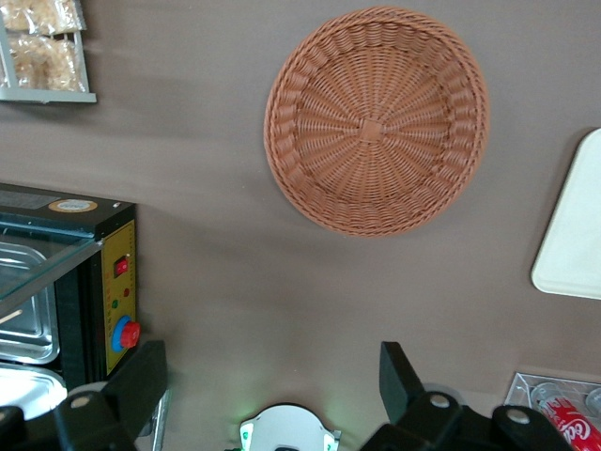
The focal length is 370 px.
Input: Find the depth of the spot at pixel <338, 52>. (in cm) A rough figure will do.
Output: 48 cm.
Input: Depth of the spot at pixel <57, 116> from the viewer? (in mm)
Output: 535 mm.
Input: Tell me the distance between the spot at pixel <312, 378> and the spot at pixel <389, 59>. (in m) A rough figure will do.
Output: 0.55 m.
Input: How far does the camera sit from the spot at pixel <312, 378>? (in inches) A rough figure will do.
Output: 27 in.
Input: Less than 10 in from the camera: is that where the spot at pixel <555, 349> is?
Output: No.
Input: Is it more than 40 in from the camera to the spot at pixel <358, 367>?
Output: No.
